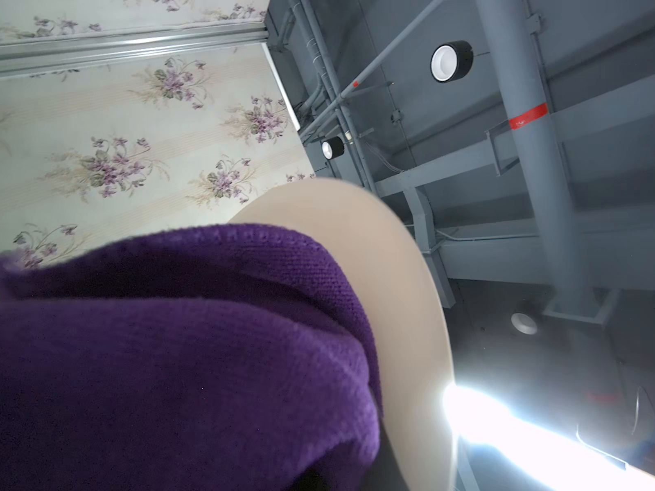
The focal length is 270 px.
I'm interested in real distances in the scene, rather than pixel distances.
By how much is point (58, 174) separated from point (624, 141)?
2.67 metres

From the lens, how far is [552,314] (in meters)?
1.64

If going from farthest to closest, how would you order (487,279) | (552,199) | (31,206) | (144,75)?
(487,279)
(552,199)
(144,75)
(31,206)

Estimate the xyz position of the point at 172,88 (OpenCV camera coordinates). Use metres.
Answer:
(-0.371, -0.355, 0.689)

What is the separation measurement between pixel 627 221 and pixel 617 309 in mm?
558

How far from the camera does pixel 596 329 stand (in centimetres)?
154.0

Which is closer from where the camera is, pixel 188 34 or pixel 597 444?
pixel 597 444

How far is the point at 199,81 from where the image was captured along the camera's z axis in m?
0.72

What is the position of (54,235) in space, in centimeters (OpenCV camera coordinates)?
(-53.8, -1.8, 58.7)

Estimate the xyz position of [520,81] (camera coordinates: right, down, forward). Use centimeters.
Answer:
(96.9, -77.0, 130.0)

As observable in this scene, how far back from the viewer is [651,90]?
3.647 feet

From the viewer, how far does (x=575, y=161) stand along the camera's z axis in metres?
1.85

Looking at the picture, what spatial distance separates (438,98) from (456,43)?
4.149 ft

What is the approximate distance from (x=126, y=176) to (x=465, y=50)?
1655 mm

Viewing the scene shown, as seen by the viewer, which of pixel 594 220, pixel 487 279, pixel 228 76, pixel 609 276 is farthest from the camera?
pixel 487 279

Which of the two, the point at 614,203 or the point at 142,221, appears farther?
the point at 614,203

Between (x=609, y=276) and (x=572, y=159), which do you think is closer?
(x=609, y=276)

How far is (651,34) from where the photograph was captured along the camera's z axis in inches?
54.26

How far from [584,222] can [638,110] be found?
73.9 centimetres

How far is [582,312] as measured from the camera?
4.969 feet

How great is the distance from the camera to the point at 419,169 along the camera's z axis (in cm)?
238.9

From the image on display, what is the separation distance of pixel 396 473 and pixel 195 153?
2.549 ft

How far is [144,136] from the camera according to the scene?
2.169 feet
